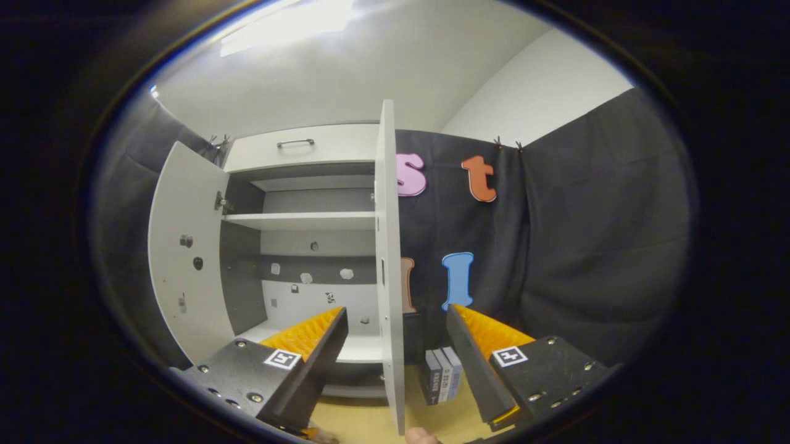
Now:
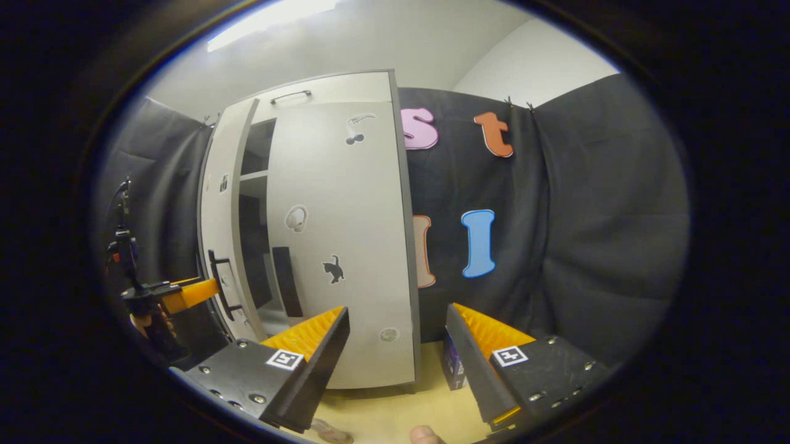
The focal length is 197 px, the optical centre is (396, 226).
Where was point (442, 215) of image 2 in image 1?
[425, 257]
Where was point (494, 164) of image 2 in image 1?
[476, 209]
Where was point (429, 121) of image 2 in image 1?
[419, 167]
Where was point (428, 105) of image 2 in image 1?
[420, 150]
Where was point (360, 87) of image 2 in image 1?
[357, 141]
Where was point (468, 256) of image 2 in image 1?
[448, 293]
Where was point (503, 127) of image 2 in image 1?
[489, 170]
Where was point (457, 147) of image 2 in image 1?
[443, 193]
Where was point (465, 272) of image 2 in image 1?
[444, 306]
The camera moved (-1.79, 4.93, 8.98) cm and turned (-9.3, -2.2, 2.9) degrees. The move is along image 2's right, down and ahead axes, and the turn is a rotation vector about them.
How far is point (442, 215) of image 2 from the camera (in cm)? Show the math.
Match in image 1: (425, 257)
Lens distortion: small
Corrected for the turn = (425, 257) rotated by (9.3, 2.2, -2.9) degrees = (433, 223)
Parallax in x = 433 - 442 = -9 px, too small to triangulate
Depth ≈ 72.9 cm
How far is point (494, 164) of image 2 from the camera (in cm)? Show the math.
Match in image 1: (476, 209)
Lens distortion: too large to triangulate
Depth ≈ 73.3 cm
